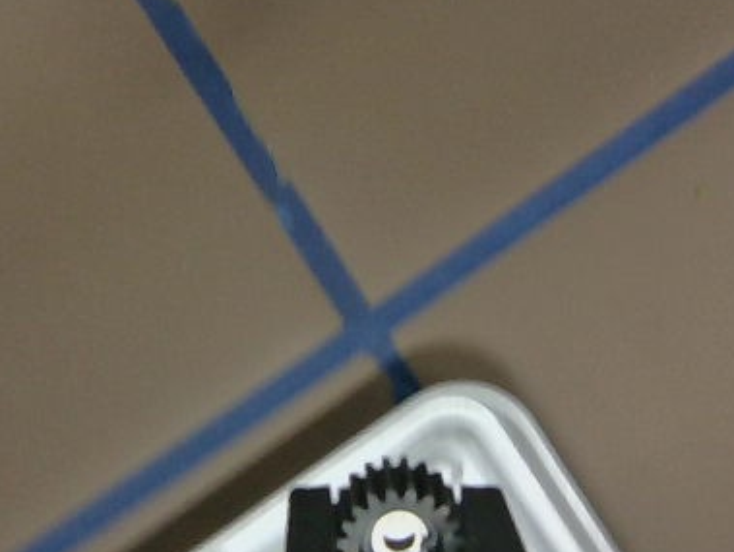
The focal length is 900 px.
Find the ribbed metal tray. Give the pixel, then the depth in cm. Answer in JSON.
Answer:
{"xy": [529, 436], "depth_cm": 29.5}

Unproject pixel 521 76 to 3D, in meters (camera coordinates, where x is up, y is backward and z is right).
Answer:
(0.062, -0.281, 0.048)

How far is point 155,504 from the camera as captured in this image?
0.288 m

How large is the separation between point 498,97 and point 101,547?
0.189 m

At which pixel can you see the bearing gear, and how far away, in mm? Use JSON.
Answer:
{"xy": [396, 543], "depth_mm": 147}

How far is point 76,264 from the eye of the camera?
0.272 metres

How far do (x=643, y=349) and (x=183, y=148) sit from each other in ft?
0.533

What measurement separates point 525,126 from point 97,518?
18.3cm

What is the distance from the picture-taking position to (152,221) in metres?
0.273

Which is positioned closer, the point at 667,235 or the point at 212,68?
the point at 212,68

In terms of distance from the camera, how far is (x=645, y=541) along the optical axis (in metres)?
0.314

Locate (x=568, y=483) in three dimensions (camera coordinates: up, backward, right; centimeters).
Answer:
(-6.7, -29.8, 6.5)

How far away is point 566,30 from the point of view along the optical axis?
0.918 feet

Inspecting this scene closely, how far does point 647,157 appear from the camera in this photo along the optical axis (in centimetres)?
29.1

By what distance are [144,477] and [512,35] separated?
0.591 ft

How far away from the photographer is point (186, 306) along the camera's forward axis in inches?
10.97

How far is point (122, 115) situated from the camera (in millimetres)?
266
